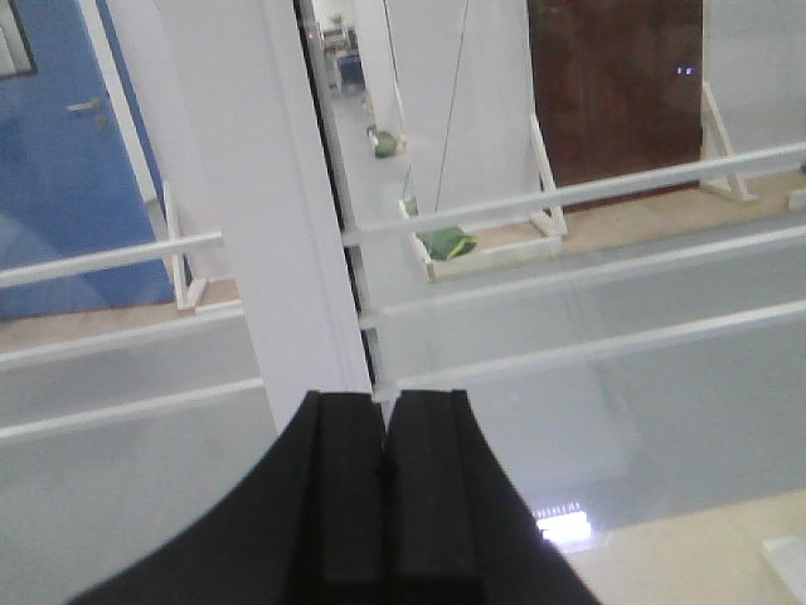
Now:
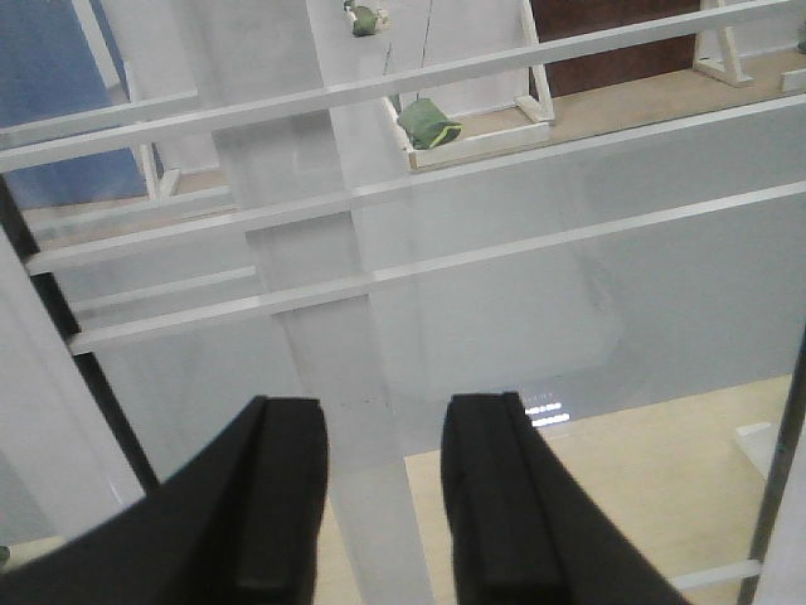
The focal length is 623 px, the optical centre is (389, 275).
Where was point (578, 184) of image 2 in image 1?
[591, 299]
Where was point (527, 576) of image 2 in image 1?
on the gripper
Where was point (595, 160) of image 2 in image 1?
[606, 278]
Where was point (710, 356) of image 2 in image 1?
[731, 468]
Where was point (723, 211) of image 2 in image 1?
[733, 326]
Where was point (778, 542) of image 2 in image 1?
out of view
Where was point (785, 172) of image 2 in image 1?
[790, 290]
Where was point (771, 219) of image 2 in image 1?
[781, 335]
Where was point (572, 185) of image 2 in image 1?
[585, 300]
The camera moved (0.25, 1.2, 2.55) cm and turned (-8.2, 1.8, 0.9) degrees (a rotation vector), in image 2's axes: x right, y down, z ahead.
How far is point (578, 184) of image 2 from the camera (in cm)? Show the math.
In image 1: (591, 299)
Lens distortion: small
Without the rotation = (591, 299) rotated by (8.2, -1.8, -0.9) degrees = (570, 207)
Parallax in y = 207 - 184 = 23 px
Pixels from centre = 207 - 275 = -68 px
Depth = (focal length * move down - pixels from centre * move ahead) / parallax = (623 * 1.2 - (-68) * 2.55) / 23 = (747.6 - (-173.4)) / 23 = 921 / 23 = 40.0 cm
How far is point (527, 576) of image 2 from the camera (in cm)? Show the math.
In image 1: it moves with the camera, so can't triangulate
Depth by eye: about 7.1 cm
